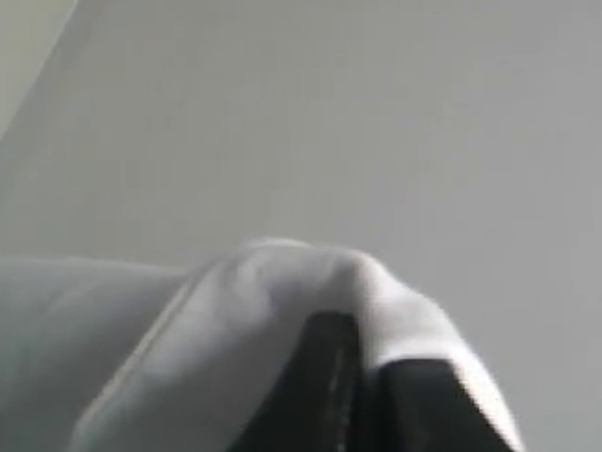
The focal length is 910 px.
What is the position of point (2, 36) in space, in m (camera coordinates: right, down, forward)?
(-0.273, -0.175, 0.850)

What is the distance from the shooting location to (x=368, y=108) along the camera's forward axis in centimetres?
60.3

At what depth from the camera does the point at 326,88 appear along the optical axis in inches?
25.00

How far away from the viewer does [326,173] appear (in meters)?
0.602

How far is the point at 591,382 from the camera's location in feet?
1.448

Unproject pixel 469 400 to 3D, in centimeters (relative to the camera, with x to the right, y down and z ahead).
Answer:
(1.7, 1.8, 9.4)

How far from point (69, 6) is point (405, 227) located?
0.506 metres

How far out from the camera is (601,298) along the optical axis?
0.454 meters

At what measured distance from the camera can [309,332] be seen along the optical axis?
11.1 cm

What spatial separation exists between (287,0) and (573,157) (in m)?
0.298

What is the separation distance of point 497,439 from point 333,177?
51.2 centimetres

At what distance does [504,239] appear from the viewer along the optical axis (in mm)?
500

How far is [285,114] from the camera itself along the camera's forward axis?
650 mm

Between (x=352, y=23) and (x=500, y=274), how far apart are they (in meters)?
0.241

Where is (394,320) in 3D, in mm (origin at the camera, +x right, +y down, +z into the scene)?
(11, 11, 112)

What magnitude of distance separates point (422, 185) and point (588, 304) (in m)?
0.132

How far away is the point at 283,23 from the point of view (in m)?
0.693

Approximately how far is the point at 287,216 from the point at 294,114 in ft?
0.266
